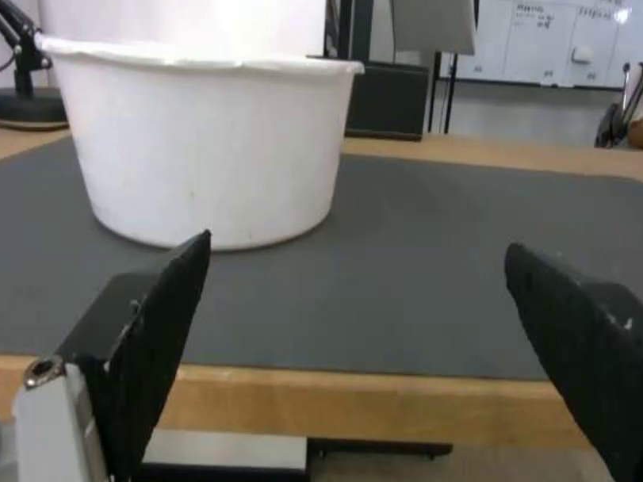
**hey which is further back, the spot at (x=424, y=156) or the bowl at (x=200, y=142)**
spot at (x=424, y=156)

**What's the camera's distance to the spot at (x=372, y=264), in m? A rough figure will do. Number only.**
0.27

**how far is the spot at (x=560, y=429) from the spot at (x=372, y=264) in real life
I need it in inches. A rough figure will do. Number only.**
5

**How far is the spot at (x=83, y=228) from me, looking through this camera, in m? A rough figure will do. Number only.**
0.28

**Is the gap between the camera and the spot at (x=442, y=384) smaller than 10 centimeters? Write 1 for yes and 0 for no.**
0

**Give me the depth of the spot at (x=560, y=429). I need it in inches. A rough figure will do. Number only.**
8

